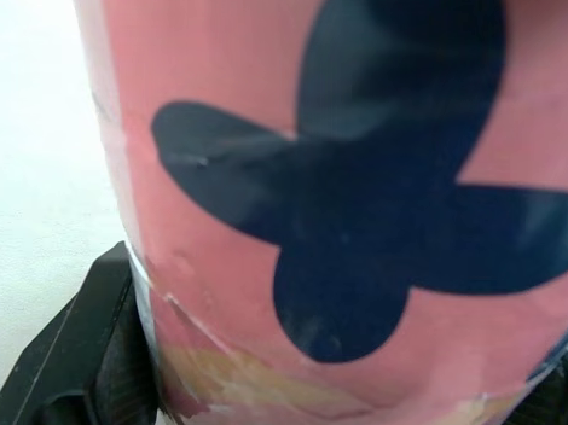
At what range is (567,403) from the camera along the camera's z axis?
6.4 centimetres

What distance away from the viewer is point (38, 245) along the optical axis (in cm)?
11.7

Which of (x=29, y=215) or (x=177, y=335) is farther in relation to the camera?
(x=29, y=215)

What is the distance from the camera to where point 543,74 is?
0.143 feet

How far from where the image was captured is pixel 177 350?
6.2 centimetres

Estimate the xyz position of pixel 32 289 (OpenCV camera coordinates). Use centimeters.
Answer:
(-6.0, 1.8, 11.3)

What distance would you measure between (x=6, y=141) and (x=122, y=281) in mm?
86

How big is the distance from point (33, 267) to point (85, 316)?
0.199 feet

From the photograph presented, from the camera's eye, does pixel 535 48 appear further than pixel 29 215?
No

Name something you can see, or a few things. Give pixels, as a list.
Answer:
- tube (347, 151)

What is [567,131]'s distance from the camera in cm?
4.7

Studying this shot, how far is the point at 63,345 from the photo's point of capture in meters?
0.062

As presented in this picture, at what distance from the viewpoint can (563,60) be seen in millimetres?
43

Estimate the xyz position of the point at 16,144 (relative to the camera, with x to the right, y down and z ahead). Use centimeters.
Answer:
(-7.4, -1.9, 12.9)

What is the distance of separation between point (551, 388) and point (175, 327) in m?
0.051

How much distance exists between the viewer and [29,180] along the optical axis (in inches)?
4.92
